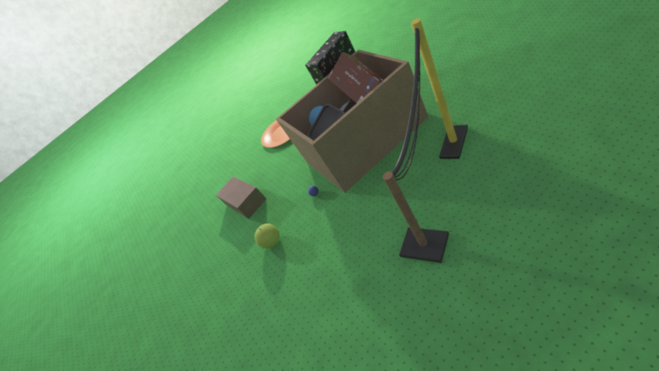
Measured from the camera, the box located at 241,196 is 1.3 m away.
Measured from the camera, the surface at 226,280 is 1.2 m away.
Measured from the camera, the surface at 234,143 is 1.7 m away.
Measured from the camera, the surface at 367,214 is 1.1 m away.
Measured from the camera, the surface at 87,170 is 2.4 m away.
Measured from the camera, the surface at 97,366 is 1.2 m away.
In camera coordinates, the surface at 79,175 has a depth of 2.4 m.
